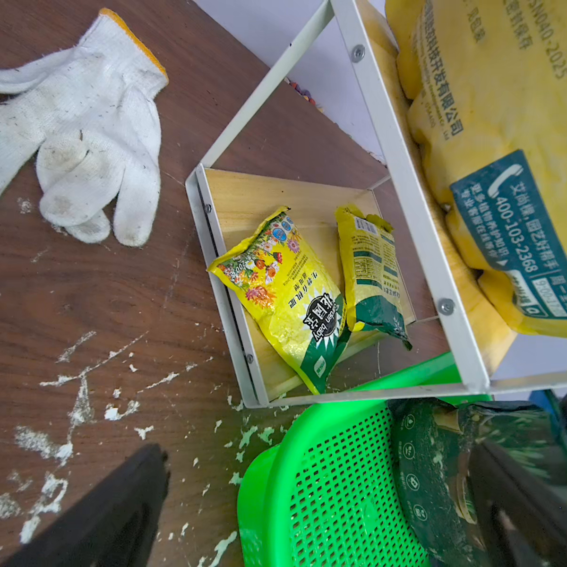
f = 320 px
### Looking at this frame, should the TCP go left to align with the yellow-and-green fertilizer bag at (x=272, y=270)? Answer yes or no.
Yes

### Please report the left/right offset of the green basket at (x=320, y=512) from the gripper. Tell me briefly.
Estimate: 0.006 m right.

### How far forward must the end effector still travel before its fingertips draw even with the green basket? Tell me briefly.
Close to 0.108 m.

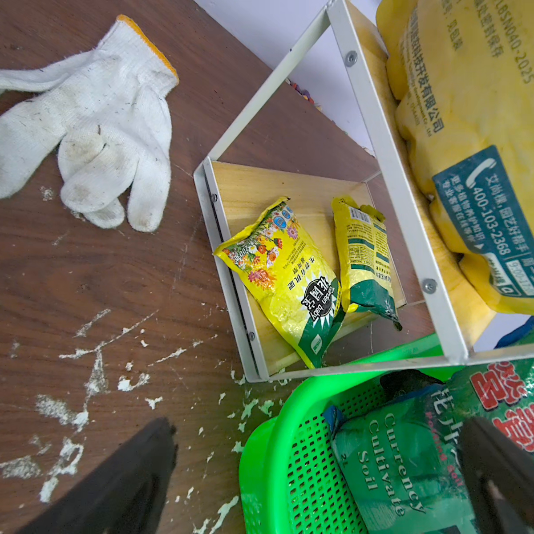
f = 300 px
### Looking at this frame, should the TCP go left to align with the green basket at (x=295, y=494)? Answer yes or no.
Yes

### Please report the left/right offset of the yellow-and-green fertilizer bag at (x=280, y=265) from the gripper. Tell me briefly.
Estimate: 0.029 m left.

### How far forward must the end effector still travel before its fingertips draw even with the green basket? Tell me briefly.
Close to 0.094 m.

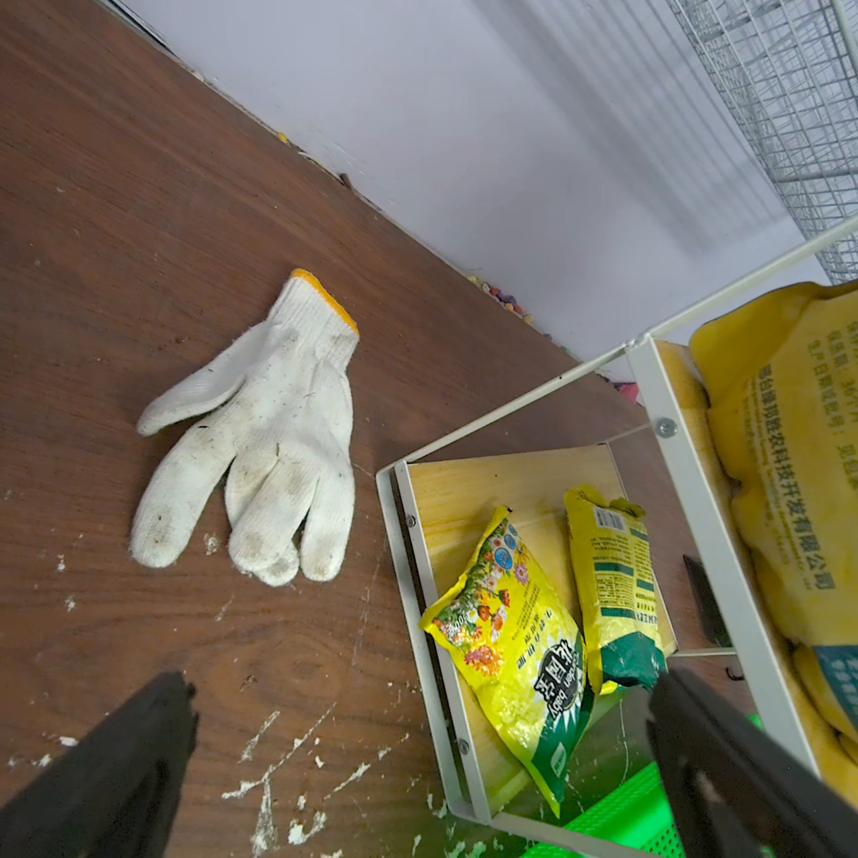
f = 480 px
### Looking at this frame, should the TCP go left to align with the yellow-and-green fertilizer bag at (x=502, y=620)? Answer yes or no.
No

### Please report the left/right offset of the green basket at (x=630, y=817) from the gripper. Tell me briefly.
Estimate: 0.126 m right.

### How far forward must the end effector still travel before its fingertips draw even with the yellow-and-green fertilizer bag at (x=502, y=620)? Tell me briefly.
Close to 0.147 m.

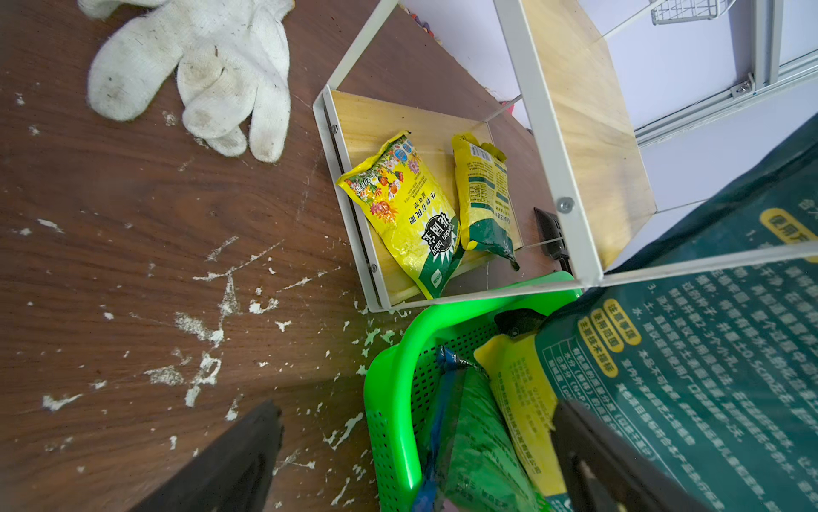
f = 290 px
### Looking at this frame, should the TCP go left to align with the yellow-and-green fertilizer bag at (x=398, y=194)? Answer yes or no.
Yes

### Please report the left/right offset of the green basket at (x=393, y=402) from the gripper. Tell me briefly.
Estimate: 0.012 m left.

### How far forward must the end effector still travel before its fingertips draw even with the yellow-and-green fertilizer bag at (x=398, y=194)? Tell me briefly.
Close to 0.192 m.

